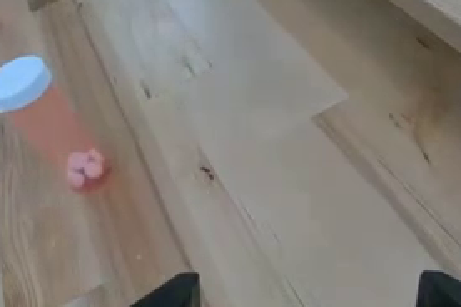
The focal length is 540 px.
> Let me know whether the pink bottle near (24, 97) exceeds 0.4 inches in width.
yes
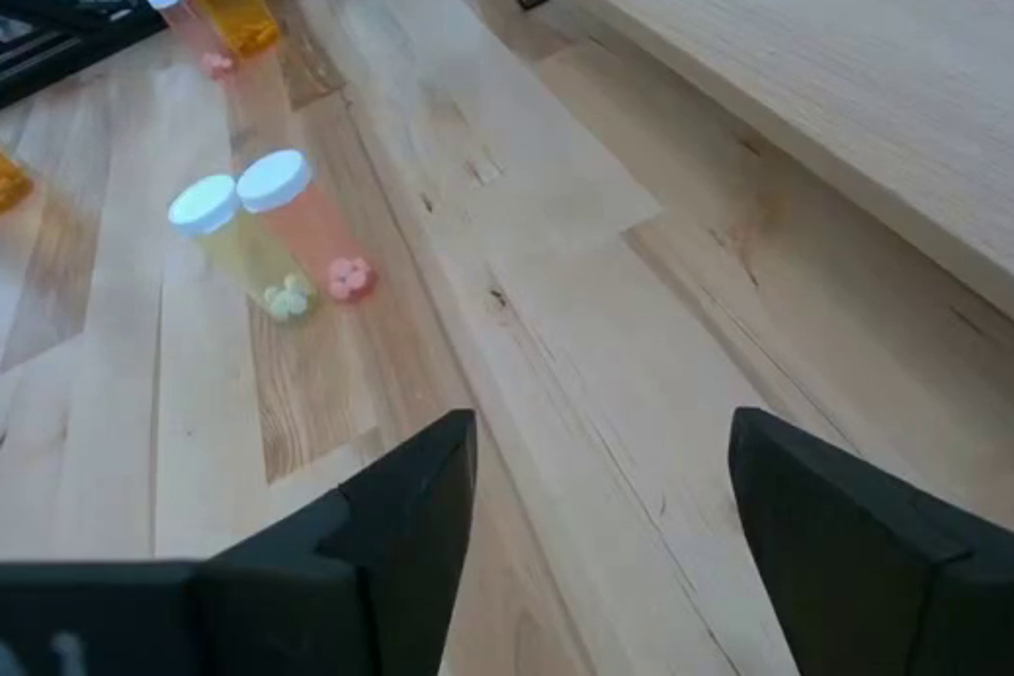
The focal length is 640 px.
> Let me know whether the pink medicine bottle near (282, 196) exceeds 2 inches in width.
no
